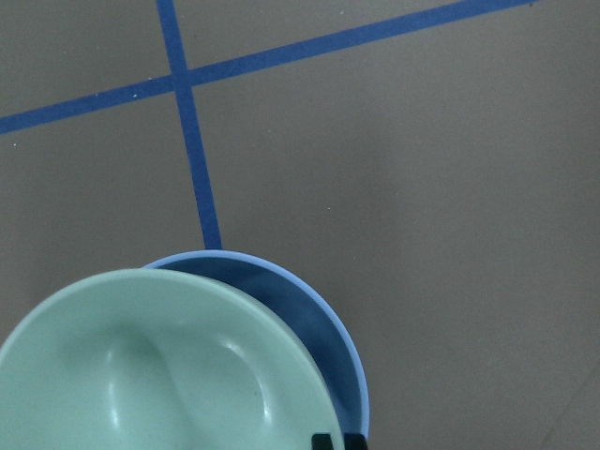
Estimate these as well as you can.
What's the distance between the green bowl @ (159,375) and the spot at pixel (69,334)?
approx 4.5 cm
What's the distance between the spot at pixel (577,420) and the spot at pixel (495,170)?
approx 13.7 cm
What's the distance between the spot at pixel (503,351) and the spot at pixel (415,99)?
approx 14.2 cm
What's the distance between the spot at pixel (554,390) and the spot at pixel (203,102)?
approx 24.4 cm
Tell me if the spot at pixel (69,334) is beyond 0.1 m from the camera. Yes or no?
yes
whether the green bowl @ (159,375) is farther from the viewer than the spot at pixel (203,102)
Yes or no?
no
